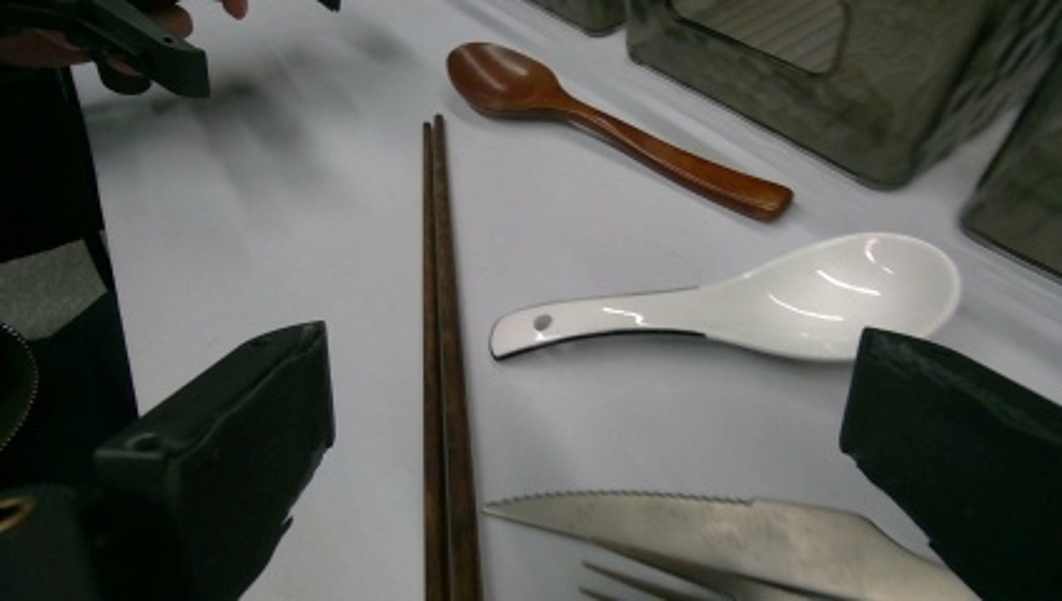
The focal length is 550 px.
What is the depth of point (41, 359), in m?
0.291
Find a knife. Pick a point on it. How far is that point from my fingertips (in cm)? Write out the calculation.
Where the fingertips would meet: pixel (573, 332), depth ≈ 11.2 cm
Knife: pixel (812, 549), depth ≈ 13.0 cm
Forward = object depth - fingertip depth = 13.0 - 11.2 = 1.8 cm
Right of the fingertips ≈ 5.9 cm
Down from the fingertips ≈ 5.3 cm
Total distance = √(forward² + right² + down²) = √(1.8² + 5.9² + 5.3²) = 8.1 cm
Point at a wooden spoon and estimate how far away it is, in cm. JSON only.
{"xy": [507, 83], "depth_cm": 25.2}
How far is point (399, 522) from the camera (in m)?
0.153
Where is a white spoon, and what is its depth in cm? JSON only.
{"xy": [795, 309], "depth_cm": 16.2}
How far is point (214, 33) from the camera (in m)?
0.392
